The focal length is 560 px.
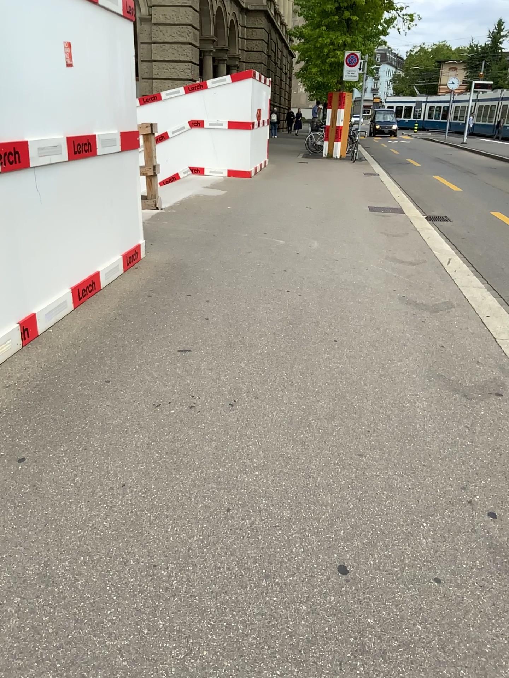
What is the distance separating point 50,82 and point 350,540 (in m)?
3.05

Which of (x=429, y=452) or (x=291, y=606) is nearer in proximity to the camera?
(x=291, y=606)

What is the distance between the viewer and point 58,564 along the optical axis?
177 centimetres

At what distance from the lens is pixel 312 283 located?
4754 millimetres

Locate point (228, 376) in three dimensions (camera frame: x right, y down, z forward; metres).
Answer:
(-0.15, 0.21, 3.05)

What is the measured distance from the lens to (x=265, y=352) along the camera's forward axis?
3.38 metres

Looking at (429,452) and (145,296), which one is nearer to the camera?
(429,452)

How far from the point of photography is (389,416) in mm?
2771

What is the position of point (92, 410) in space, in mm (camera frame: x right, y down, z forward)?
(-761, 344, 2639)

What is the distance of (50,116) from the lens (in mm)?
3381

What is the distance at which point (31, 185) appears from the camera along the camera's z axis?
326 cm

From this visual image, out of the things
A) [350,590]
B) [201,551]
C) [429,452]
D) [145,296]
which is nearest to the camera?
[350,590]

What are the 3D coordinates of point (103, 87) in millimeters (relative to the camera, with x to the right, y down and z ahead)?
(-1133, -1860, 4203)

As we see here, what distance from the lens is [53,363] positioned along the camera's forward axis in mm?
3090

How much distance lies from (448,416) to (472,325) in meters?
1.46

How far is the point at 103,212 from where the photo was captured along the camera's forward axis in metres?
4.35

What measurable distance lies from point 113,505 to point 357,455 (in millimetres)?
1039

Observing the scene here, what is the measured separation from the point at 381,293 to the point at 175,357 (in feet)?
6.77

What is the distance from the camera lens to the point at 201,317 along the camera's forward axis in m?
3.86

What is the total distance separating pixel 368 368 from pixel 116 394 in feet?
4.67

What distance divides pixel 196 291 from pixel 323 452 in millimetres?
2265

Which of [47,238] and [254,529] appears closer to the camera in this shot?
[254,529]

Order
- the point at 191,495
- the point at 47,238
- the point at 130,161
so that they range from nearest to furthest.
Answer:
the point at 191,495, the point at 47,238, the point at 130,161
